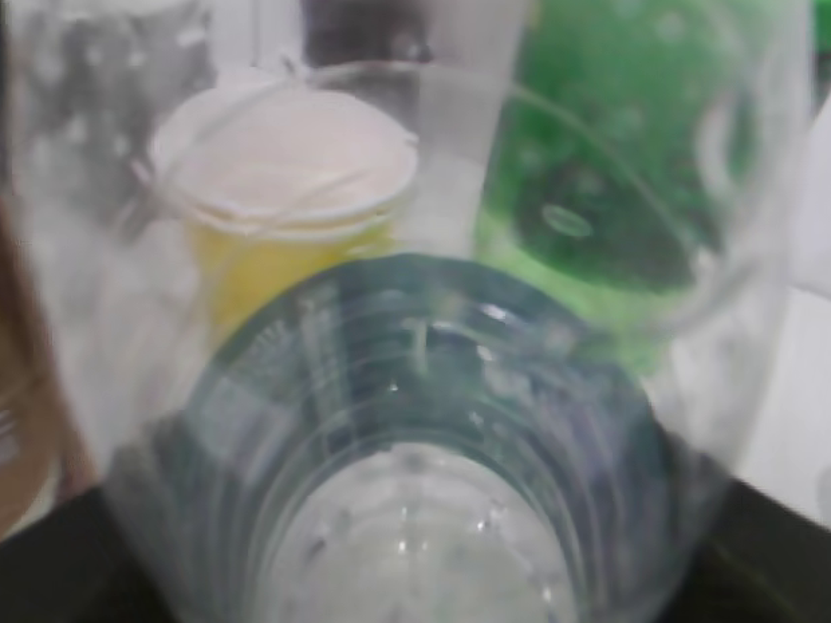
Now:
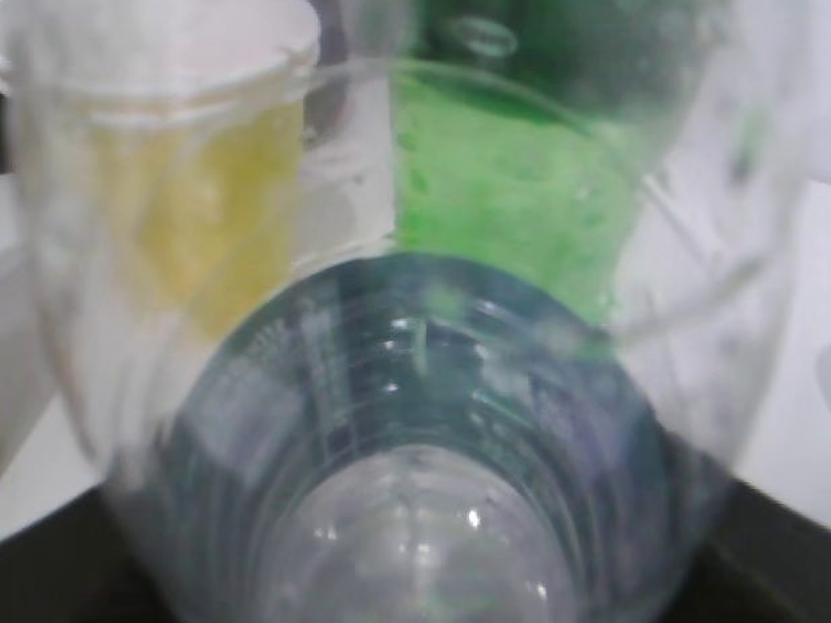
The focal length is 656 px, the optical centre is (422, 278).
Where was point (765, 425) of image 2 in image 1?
hidden
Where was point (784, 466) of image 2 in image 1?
hidden
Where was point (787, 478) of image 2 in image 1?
hidden
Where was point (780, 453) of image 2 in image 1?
hidden
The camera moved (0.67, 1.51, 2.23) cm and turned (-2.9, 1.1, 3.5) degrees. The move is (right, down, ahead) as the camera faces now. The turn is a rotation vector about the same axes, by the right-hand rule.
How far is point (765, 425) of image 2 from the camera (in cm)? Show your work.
Match in image 1: hidden, so can't triangulate
Estimated depth ≈ 16.8 cm
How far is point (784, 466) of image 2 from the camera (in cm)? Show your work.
Match in image 1: hidden, so can't triangulate
Estimated depth ≈ 15.9 cm
